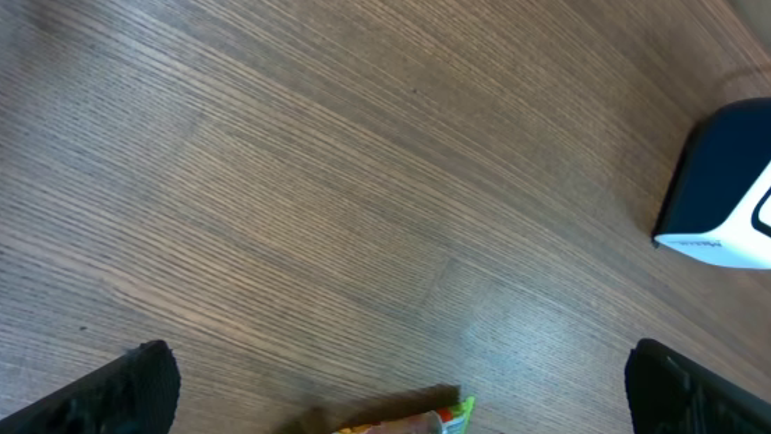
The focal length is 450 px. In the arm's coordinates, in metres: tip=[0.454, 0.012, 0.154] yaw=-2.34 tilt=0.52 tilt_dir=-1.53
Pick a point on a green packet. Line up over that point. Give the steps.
Green packet: pixel (428, 433)
Spot straight below the gripper: (290, 240)
Offset right in the picture ~ 0.077 m
Offset up in the picture ~ -0.118 m
Picture right, in the arm's axes = (cos(yaw), sin(yaw)) = (cos(-2.34), sin(-2.34)) = (-0.696, -0.718)
Picture up, in the arm's axes = (-sin(yaw), cos(yaw)) = (0.718, -0.696)
Move = offset right * picture right + offset up * picture up = 0.077 * (-0.696, -0.718) + (-0.118) * (0.718, -0.696) = (-0.138, 0.027) m
New position = tip + move = (0.454, 0.012) + (-0.138, 0.027) = (0.316, 0.039) m
Distance to move = sqrt((-0.138)**2 + 0.027**2) = 0.141 m
Lined up to begin with (within 0.02 m)? 0.141 >= 0.02, so no
